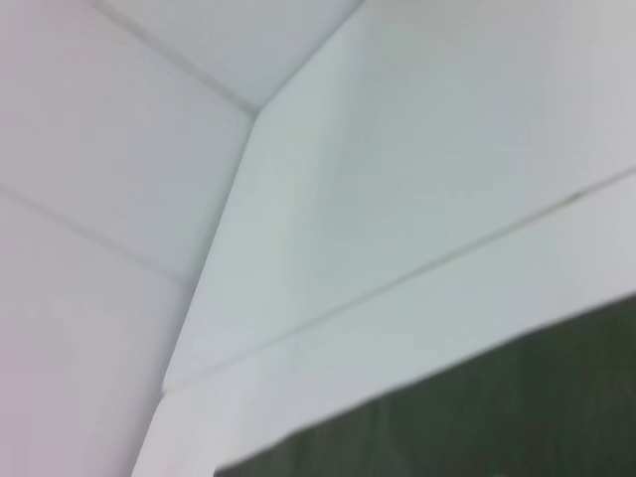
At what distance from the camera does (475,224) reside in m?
0.47

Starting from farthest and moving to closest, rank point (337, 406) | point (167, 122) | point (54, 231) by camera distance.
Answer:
1. point (167, 122)
2. point (54, 231)
3. point (337, 406)

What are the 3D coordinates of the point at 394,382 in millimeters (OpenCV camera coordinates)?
(54, 109, 464)

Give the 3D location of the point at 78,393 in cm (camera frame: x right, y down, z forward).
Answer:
(-35.5, 22.1, 87.7)

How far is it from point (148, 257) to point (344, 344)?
561 mm

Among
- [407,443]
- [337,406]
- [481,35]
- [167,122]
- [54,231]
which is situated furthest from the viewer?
[167,122]

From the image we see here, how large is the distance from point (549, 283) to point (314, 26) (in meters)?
0.79

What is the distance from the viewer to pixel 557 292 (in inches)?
14.61

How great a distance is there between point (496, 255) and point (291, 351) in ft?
0.90

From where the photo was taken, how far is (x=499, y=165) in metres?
0.48

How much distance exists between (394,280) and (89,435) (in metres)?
0.57

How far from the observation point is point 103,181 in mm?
1007

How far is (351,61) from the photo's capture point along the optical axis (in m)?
0.92

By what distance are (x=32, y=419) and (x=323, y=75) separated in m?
0.68

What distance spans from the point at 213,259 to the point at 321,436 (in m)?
0.58

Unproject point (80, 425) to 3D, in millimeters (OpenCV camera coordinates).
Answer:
(-346, 265, 865)

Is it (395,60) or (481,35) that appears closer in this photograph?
(481,35)

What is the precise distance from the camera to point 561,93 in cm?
46.0

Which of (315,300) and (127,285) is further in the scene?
(127,285)

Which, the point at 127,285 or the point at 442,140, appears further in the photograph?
the point at 127,285

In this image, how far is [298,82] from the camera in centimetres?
110.3

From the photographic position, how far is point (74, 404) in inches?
34.20

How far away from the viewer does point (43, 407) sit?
2.764 ft
